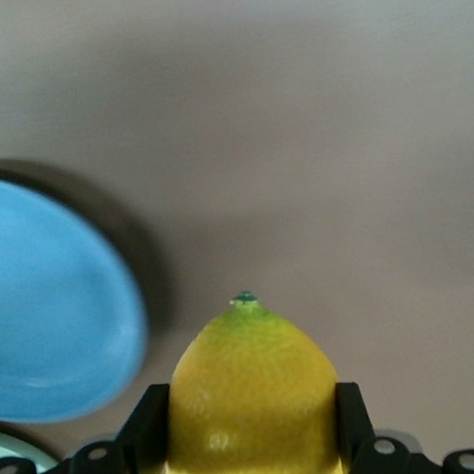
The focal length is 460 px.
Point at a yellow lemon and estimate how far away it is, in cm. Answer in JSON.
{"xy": [250, 398], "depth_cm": 13.4}
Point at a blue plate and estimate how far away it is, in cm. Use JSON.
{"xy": [7, 305], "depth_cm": 32.7}
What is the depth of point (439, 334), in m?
0.341
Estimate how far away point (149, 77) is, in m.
0.270
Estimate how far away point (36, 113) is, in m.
0.280
